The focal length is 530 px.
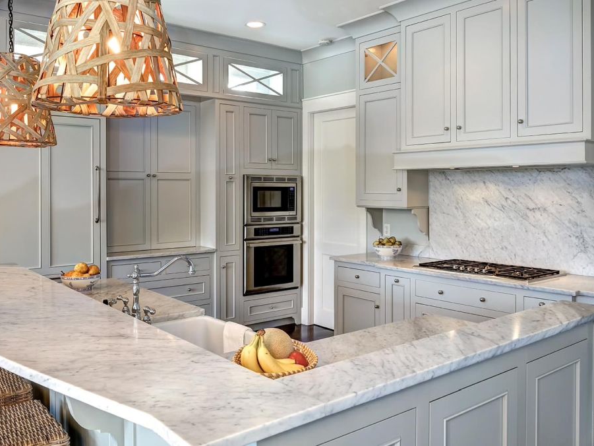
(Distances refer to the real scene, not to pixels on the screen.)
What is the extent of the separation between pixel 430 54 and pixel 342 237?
6.42ft

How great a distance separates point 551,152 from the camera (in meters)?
3.17

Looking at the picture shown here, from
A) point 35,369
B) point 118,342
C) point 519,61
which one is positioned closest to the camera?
point 35,369

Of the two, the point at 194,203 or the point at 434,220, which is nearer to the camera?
the point at 434,220

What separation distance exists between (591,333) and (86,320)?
1740 millimetres

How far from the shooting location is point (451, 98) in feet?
12.1

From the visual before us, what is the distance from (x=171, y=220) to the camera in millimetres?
4964

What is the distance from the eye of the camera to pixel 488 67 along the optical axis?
3.48 meters

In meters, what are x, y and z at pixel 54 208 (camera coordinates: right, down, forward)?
(-1.79, -0.11, 3.95)

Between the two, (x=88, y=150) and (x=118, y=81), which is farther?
(x=88, y=150)

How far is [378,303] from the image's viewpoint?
410 cm

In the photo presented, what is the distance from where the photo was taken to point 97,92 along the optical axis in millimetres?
1310

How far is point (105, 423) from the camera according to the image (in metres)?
1.33

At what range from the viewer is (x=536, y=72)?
3.23 m

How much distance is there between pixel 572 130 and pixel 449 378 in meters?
2.27

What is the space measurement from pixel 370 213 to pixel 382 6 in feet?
5.53

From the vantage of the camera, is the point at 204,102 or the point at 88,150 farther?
the point at 204,102

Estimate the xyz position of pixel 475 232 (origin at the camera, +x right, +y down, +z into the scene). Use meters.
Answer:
(1.34, 0.07, 4.02)

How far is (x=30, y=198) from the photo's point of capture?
3846 mm

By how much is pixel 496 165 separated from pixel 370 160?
116 centimetres

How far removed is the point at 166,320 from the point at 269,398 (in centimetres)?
160

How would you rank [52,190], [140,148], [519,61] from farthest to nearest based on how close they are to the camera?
[140,148], [52,190], [519,61]

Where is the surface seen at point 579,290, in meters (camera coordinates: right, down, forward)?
(1.54, 0.37, 2.91)
